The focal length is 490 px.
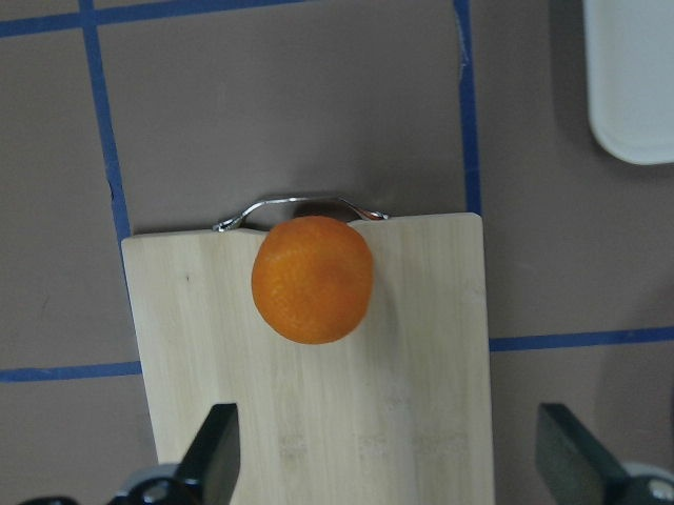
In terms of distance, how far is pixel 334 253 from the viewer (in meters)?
0.253

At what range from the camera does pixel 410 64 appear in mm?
267

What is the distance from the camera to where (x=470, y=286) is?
264 mm

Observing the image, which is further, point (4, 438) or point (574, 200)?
point (4, 438)

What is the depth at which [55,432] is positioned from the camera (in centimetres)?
34.7

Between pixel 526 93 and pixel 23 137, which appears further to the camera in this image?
pixel 23 137

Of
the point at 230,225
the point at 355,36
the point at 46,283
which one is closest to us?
the point at 355,36

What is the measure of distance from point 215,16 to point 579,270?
256 millimetres

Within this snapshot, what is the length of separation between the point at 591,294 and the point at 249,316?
0.672 ft

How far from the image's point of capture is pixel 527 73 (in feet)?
0.877

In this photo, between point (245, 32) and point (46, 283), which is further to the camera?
point (46, 283)

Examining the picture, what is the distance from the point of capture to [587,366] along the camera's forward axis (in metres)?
0.306

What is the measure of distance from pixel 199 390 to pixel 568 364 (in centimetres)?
23.0

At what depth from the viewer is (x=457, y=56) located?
0.266m

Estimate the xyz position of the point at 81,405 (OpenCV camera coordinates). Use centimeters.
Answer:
(-18.0, 10.6, 34.0)

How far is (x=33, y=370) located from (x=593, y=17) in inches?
16.11

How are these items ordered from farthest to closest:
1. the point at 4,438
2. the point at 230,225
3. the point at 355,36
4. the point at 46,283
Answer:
the point at 4,438 > the point at 46,283 > the point at 230,225 > the point at 355,36

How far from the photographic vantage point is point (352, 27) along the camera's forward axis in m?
0.265

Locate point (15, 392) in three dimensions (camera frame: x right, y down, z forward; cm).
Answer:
(-23.0, 9.8, 34.5)

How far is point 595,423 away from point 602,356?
4.7 centimetres

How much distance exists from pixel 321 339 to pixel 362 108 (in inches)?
5.14

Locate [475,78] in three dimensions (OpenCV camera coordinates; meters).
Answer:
(0.075, -0.097, 0.269)

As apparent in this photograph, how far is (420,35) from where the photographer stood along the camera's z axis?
0.263 metres
